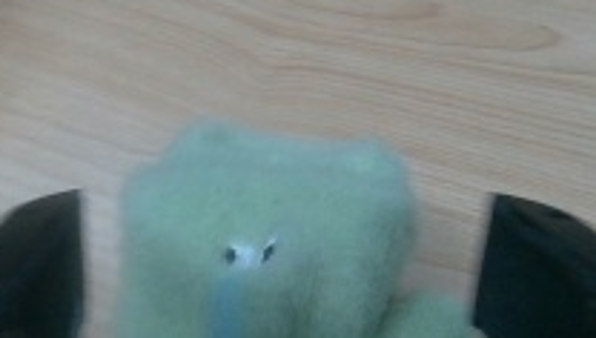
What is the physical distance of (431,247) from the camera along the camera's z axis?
7.36 inches

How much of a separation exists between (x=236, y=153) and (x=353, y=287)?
0.148 feet

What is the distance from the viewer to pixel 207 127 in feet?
0.536

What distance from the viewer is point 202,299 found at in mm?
129

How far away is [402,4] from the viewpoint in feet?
0.801

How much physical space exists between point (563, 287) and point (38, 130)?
0.604 ft

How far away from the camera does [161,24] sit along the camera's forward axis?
24.1 centimetres

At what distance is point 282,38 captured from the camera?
0.235 meters

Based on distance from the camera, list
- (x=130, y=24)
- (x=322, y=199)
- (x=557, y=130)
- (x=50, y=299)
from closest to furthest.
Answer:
(x=50, y=299)
(x=322, y=199)
(x=557, y=130)
(x=130, y=24)

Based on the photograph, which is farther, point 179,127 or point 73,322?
point 179,127

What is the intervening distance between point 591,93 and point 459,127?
0.045 meters

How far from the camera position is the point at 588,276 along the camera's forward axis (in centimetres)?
7.7

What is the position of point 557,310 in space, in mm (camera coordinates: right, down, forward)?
(32, 18, 81)

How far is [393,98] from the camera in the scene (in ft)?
0.717

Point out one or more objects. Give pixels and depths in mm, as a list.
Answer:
- green mittens (265, 296): 125 mm

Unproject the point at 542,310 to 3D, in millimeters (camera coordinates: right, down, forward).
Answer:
(31, 18, 84)

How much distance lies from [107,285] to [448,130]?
0.119m

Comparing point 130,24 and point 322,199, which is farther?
point 130,24
